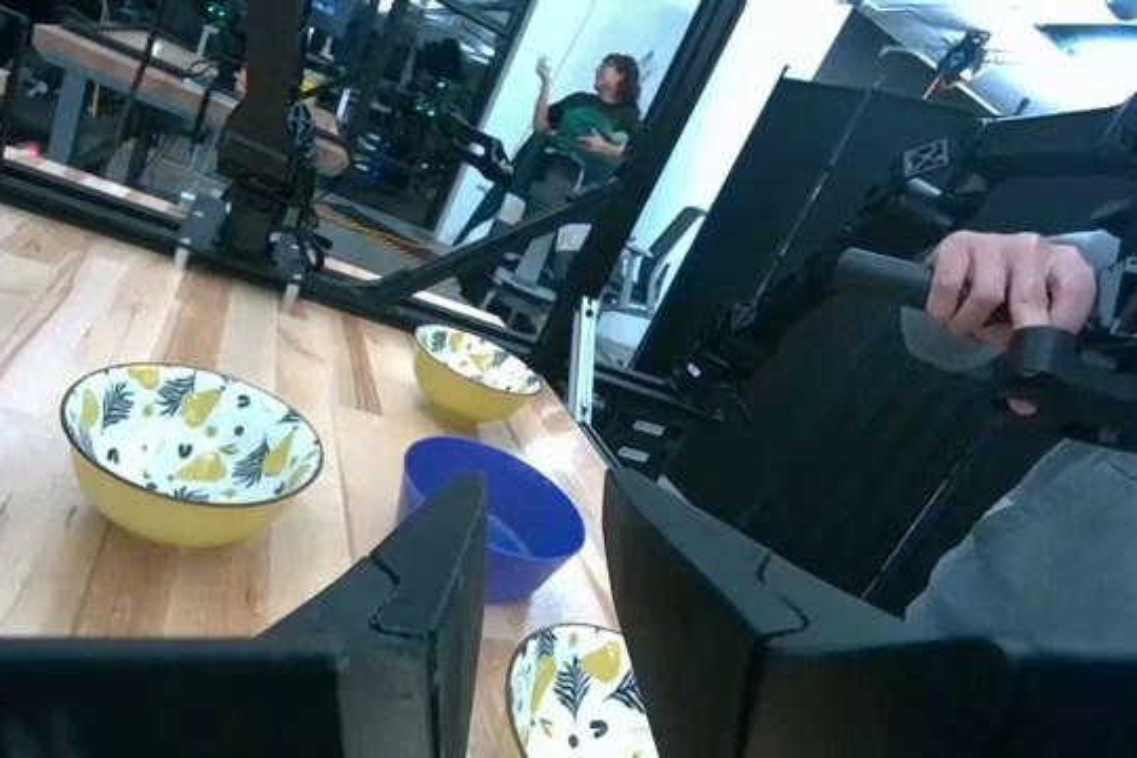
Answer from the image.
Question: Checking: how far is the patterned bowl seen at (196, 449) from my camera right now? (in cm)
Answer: roughly 38.5 centimeters

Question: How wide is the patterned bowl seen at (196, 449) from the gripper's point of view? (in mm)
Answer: roughly 115 millimeters

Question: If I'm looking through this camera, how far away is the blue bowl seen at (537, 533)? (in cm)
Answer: roughly 46.1 centimeters

